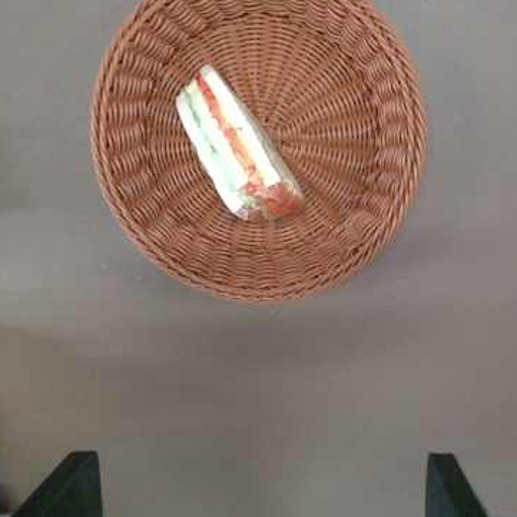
**Question:** Dragging the basket at 155,206 to the right in the image: toward the centre or away from the centre?
**Answer:** toward the centre

**Question:** If this photo were printed on thin paper and viewed from the front, which side would the basket at 155,206 be on, right or left?
**Answer:** left

